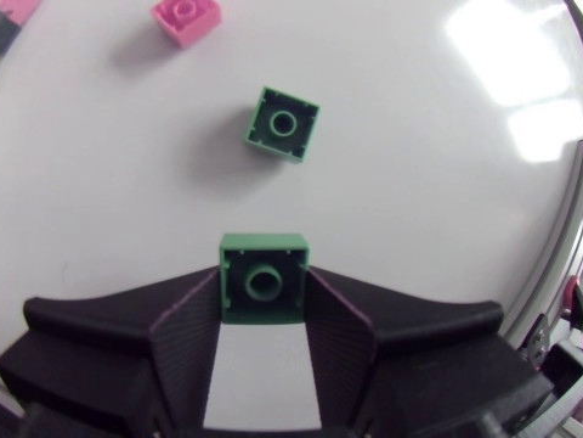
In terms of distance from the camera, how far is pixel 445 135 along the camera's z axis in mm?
173

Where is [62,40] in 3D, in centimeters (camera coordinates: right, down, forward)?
(-16.8, -13.1, 11.8)

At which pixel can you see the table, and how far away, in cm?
[469, 183], 18.1 cm

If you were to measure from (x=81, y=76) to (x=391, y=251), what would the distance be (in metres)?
0.242

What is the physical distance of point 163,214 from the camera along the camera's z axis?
14.8 cm

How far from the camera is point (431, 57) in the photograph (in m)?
0.165

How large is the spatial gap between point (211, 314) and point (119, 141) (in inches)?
4.78

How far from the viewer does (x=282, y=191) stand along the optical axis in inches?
6.23

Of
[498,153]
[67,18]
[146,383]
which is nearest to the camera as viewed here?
[146,383]

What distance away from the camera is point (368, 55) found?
15.7 centimetres

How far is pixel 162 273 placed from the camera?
152mm

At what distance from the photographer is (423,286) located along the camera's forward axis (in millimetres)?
183

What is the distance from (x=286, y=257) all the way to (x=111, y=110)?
0.141 meters

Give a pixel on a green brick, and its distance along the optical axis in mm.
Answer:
(264,267), 97 mm

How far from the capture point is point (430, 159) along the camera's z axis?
0.173m

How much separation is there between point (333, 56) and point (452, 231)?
0.491ft

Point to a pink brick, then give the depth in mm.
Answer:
[187,18], 119 mm

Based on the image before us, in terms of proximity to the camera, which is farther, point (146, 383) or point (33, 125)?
point (33, 125)

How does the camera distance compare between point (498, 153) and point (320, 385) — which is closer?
point (320, 385)

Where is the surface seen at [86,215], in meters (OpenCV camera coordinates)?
(-0.129, 0.000, 0.140)
